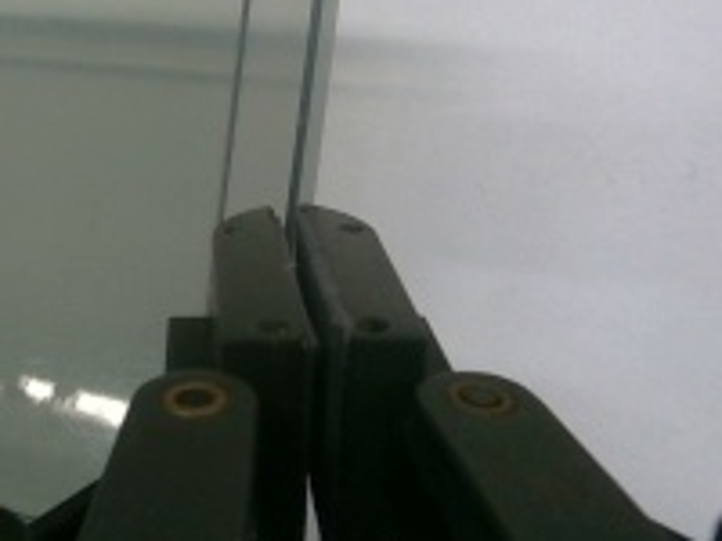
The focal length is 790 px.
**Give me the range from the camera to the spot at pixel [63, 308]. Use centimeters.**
Measured from the camera, the spot at pixel [63, 308] is 16.0cm away.

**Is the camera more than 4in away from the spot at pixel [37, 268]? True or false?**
true

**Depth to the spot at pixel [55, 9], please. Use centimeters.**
The distance from the camera to the spot at pixel [55, 9] is 17.4cm.

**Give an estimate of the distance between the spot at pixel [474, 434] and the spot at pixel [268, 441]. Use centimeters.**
The real-world distance between the spot at pixel [474, 434] and the spot at pixel [268, 441] is approximately 2.1cm.

